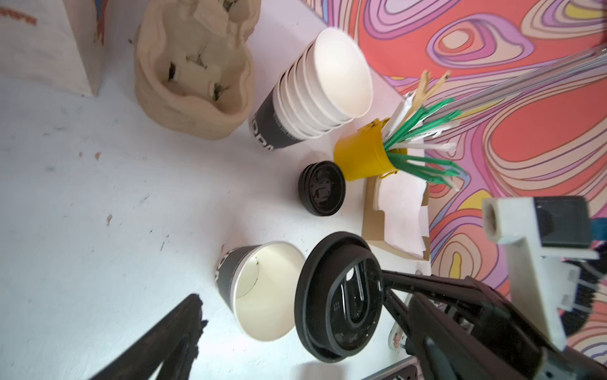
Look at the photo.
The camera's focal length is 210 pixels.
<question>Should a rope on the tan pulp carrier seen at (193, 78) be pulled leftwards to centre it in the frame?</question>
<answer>no</answer>
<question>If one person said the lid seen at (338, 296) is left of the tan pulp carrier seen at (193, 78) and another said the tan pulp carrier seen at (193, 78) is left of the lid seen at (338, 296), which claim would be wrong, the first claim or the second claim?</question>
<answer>the first claim</answer>
